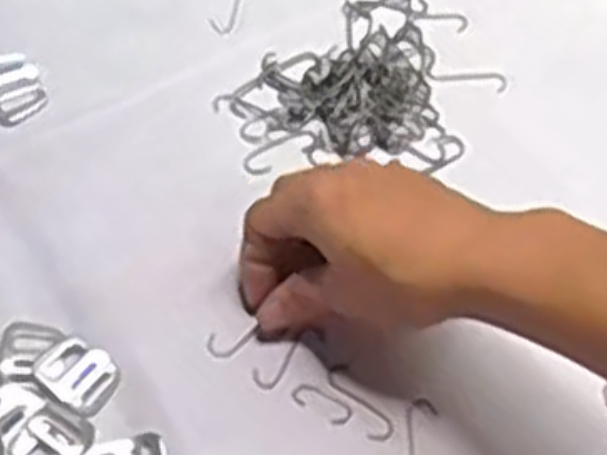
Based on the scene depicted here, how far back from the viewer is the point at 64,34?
579 mm

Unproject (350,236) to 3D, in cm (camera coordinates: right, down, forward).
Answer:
(1.7, 0.3, 43.9)

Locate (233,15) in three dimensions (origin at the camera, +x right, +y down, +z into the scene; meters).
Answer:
(-0.035, -0.105, 0.592)

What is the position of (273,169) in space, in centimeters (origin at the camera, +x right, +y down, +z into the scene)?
(-1.4, -2.7, 55.3)

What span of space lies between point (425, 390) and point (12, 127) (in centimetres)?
22.8

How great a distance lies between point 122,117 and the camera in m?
0.562

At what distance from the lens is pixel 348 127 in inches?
22.10

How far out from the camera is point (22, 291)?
51.6cm

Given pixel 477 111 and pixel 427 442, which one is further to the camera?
pixel 477 111

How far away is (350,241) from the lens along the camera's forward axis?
440 millimetres

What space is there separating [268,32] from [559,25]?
0.483 ft

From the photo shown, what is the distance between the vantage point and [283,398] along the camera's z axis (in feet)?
1.630

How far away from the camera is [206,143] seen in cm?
55.9

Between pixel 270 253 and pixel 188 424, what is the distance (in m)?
0.078

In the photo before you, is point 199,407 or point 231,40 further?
point 231,40

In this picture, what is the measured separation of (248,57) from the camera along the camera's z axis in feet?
1.907

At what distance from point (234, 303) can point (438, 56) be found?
170 millimetres

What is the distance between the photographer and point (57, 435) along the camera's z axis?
47.9 cm

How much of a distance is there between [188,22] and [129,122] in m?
0.064

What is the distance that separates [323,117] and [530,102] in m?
0.103
